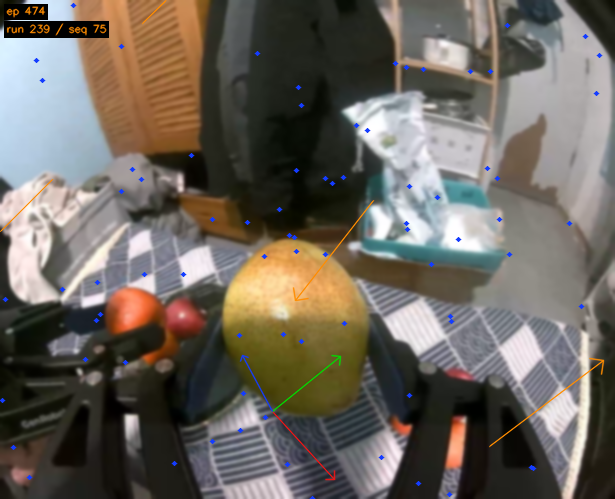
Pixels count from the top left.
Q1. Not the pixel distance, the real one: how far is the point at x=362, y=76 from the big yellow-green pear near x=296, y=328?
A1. 0.626 metres

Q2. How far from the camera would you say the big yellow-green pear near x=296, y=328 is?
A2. 0.080 metres

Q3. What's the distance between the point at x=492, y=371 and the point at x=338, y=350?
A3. 0.373 metres

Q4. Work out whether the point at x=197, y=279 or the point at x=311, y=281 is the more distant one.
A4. the point at x=197, y=279

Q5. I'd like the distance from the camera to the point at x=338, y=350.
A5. 0.081 metres

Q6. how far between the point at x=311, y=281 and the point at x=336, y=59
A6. 0.576 metres

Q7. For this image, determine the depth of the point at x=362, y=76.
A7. 0.500 metres

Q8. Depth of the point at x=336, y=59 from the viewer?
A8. 0.454 metres

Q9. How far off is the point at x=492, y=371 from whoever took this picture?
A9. 0.281 metres

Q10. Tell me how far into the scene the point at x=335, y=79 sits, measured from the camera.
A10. 0.479 metres

